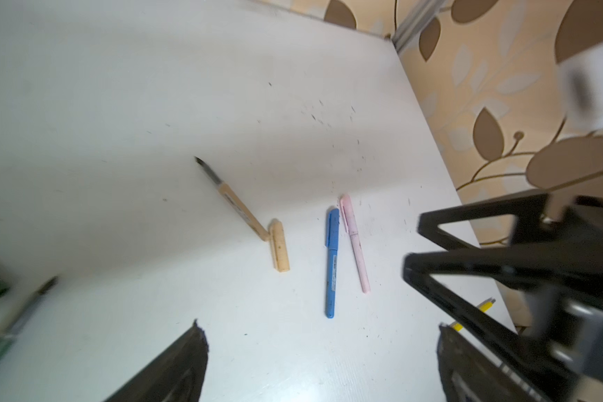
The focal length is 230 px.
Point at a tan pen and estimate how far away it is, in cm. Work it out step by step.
Position in the image: (238, 209)
Edges: (195, 157), (268, 239)
Size in the image = sqrt((268 - 195)^2 + (239 - 157)^2) = 110 px
Physical size: about 12.4 cm
Distance = focal length * physical size / size in the image = 230 * 12.4 / 110 = 25.9 cm
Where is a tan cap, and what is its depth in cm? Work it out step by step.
Position in the image: (279, 247)
Edges: (273, 219), (283, 271)
Size in the image = sqrt((283 - 273)^2 + (271 - 219)^2) = 53 px
Physical size: about 6.2 cm
Distance = focal length * physical size / size in the image = 230 * 6.2 / 53 = 26.9 cm
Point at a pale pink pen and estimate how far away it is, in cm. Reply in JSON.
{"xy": [355, 242], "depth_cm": 34.2}
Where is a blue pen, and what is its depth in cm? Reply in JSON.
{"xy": [332, 263], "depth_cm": 31.0}
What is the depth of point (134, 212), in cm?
23.1
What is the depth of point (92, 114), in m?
0.239
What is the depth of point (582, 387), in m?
0.095
